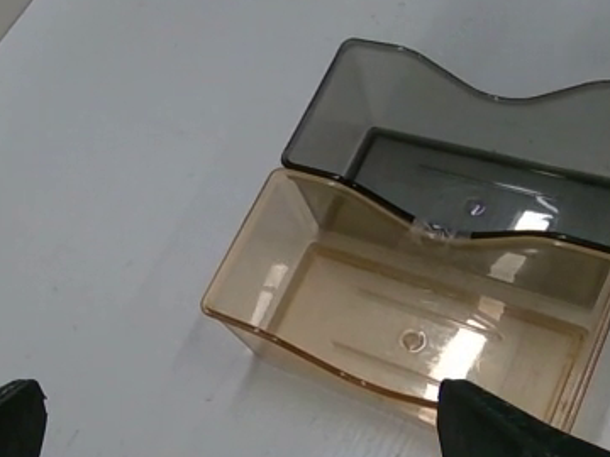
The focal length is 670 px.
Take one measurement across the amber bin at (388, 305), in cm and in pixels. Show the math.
True size ≈ 17.4 cm
Edges: (224, 259), (595, 358)
Apparent size = √((595 − 224)² + (358 − 259)²) = 384 px
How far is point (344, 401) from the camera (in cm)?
32.7
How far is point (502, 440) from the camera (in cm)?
11.1
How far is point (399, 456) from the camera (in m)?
0.31
